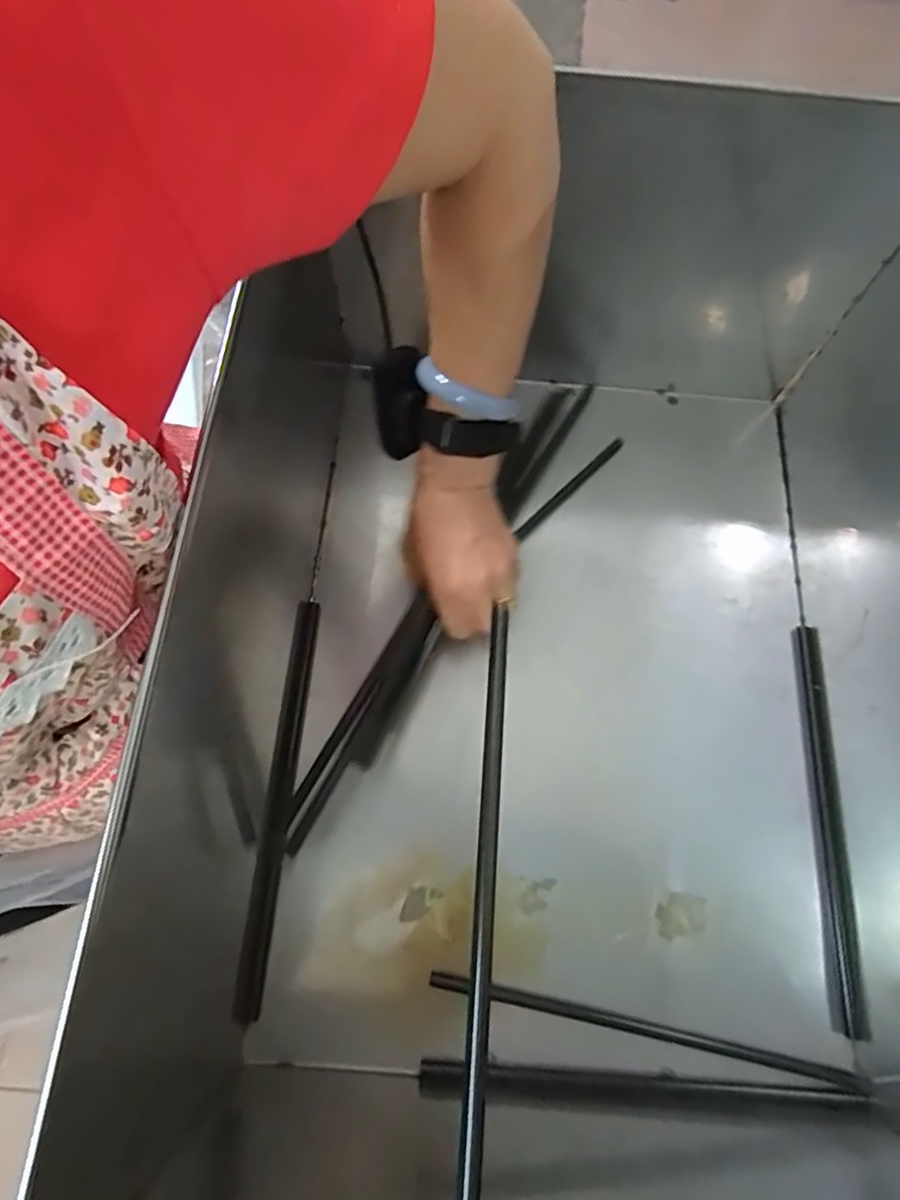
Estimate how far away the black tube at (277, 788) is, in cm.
43.7
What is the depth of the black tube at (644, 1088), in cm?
38.0
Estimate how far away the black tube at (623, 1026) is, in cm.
39.8
